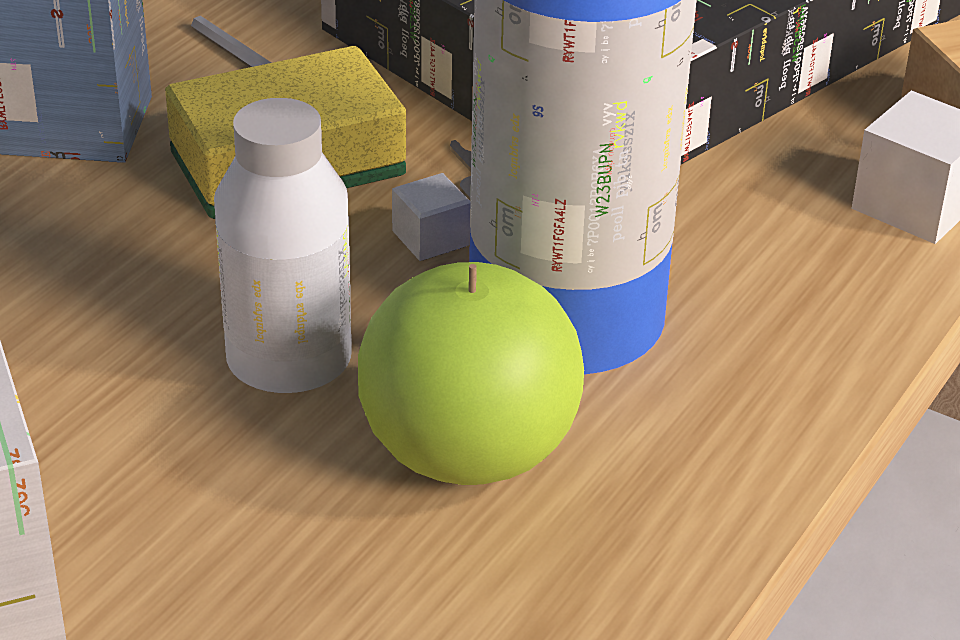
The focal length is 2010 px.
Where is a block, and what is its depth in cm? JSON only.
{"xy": [431, 216], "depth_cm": 78.9}
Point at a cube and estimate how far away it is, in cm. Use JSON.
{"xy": [912, 168], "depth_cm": 80.7}
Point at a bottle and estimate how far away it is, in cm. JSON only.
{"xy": [283, 251], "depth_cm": 69.8}
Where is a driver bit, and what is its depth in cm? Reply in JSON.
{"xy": [227, 42], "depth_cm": 92.0}
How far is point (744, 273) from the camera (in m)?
0.800
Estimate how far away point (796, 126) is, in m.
0.885
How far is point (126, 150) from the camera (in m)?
0.851
